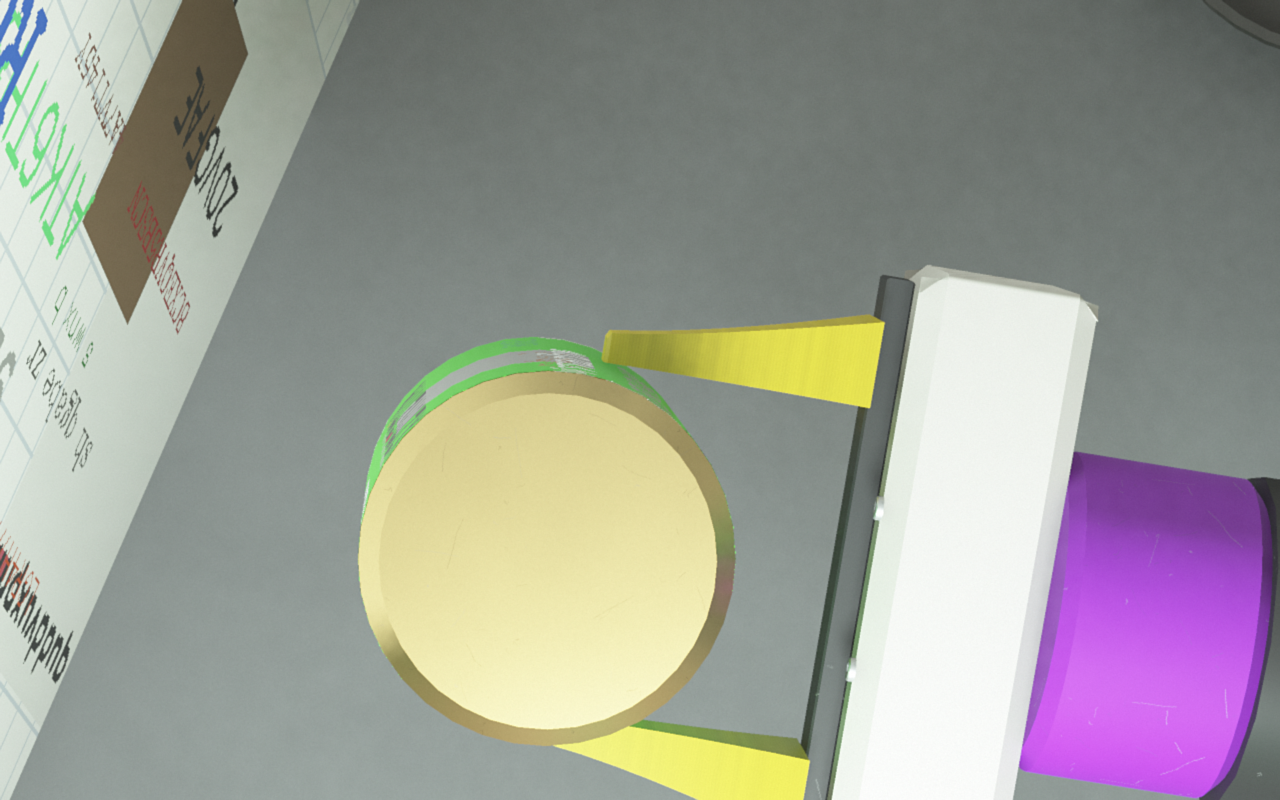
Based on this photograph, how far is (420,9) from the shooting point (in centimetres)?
109.1

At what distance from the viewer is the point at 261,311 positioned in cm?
106.6

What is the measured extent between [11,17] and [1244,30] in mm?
383

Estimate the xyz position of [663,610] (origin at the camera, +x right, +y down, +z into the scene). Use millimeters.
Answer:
(5, 41, 778)

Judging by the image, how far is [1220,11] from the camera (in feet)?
3.460

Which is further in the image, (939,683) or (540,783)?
(540,783)

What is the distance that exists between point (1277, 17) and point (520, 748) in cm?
28.4

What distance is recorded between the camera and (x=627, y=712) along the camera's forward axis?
2.560ft

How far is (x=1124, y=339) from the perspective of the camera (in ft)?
3.476

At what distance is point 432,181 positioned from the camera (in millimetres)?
1076

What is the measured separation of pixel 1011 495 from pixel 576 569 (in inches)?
3.87

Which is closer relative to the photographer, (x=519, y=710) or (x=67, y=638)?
(x=519, y=710)

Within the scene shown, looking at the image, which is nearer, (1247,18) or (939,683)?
(939,683)

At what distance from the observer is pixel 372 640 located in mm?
1038

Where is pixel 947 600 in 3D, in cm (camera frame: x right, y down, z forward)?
(6.3, 4.1, 81.8)

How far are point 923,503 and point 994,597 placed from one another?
0.024m

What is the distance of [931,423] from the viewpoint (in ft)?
2.673

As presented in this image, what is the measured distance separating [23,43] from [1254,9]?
39.2 cm

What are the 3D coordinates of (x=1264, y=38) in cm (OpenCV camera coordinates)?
(16.5, -9.6, 105.2)

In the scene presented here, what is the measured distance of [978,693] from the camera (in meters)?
0.820

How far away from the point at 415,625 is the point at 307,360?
0.966ft
